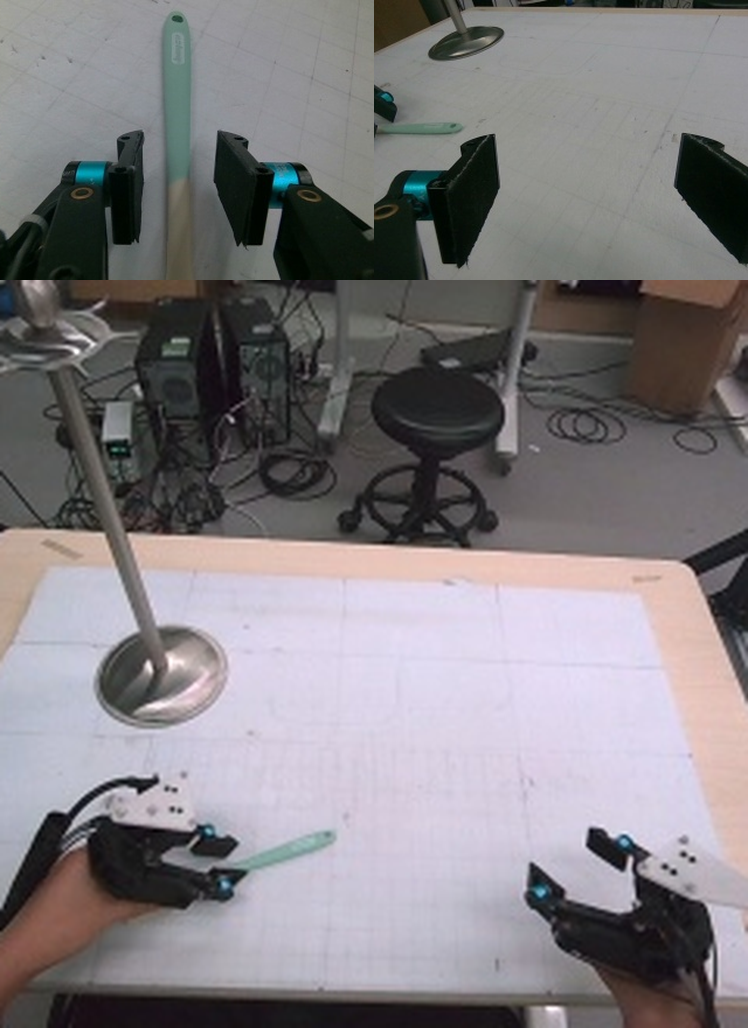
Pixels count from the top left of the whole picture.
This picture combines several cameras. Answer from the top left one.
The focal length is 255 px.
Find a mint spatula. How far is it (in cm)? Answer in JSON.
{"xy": [177, 105], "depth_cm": 12.5}
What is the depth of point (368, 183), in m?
0.125
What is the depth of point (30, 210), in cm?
10.1
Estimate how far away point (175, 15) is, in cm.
15.2
